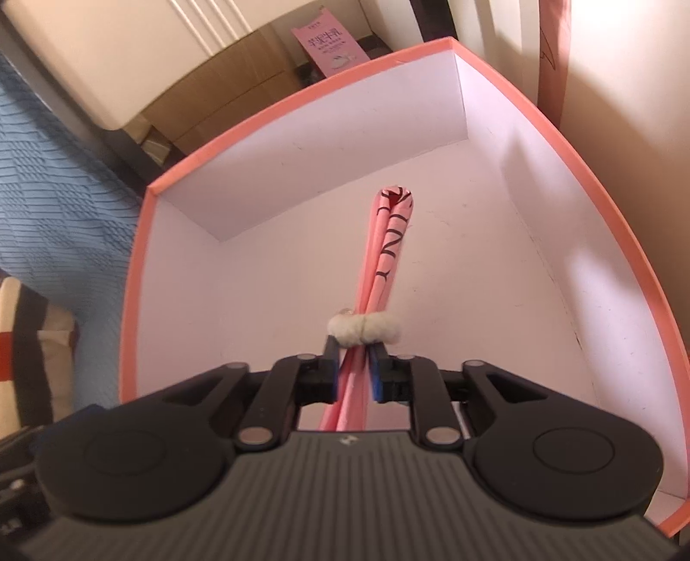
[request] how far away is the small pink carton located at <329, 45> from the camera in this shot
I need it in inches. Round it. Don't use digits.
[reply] thirty-four inches
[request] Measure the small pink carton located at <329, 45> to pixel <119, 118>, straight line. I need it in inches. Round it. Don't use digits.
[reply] thirty-five inches
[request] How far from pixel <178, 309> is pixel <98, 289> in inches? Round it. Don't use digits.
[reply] ten inches
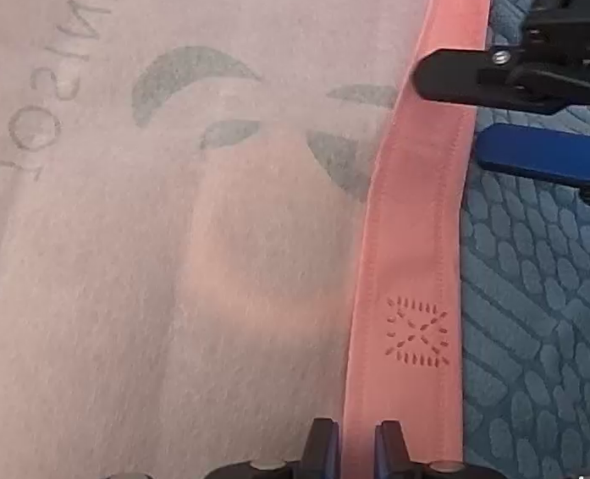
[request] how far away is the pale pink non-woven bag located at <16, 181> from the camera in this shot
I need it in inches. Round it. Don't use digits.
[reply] seven inches
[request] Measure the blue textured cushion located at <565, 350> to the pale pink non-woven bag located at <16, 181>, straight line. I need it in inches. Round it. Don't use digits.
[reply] seven inches
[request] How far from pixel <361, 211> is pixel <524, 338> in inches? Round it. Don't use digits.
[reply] three inches
